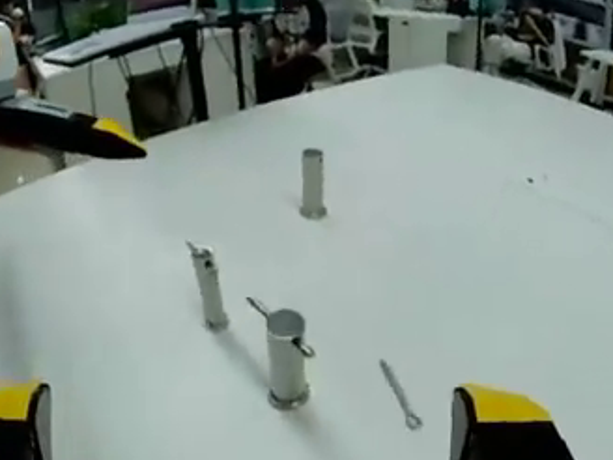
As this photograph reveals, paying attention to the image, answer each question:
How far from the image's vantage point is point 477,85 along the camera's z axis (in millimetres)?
867

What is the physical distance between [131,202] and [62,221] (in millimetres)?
85

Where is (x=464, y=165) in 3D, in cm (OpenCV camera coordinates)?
(20.7, -8.0, 48.4)

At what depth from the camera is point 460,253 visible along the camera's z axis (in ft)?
1.10

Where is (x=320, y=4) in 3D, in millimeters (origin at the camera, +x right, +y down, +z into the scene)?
(134, -1331, 2107)

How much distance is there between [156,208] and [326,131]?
0.29 meters

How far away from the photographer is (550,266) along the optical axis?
1.030 ft

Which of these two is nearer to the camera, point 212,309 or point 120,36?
point 212,309

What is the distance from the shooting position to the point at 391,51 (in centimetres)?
316.5

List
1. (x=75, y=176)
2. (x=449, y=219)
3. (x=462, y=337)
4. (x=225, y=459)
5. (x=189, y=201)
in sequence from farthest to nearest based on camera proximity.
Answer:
(x=75, y=176) > (x=189, y=201) > (x=449, y=219) > (x=462, y=337) > (x=225, y=459)

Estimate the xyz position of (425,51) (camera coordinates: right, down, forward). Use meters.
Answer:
(1.075, -1.496, 3.079)

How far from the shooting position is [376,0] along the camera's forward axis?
12.156 feet

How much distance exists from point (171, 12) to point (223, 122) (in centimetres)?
26.4

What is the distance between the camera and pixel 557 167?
48.6 cm

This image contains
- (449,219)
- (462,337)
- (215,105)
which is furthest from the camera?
(215,105)

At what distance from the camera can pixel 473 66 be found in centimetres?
341.8

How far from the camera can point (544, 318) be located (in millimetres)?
264

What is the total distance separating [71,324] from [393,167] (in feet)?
1.28

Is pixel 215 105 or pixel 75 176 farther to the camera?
pixel 215 105

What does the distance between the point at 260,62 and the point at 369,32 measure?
137.7 centimetres

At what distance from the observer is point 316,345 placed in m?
0.26

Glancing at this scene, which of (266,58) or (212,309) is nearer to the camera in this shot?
(212,309)

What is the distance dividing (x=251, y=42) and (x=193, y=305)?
2.15 meters
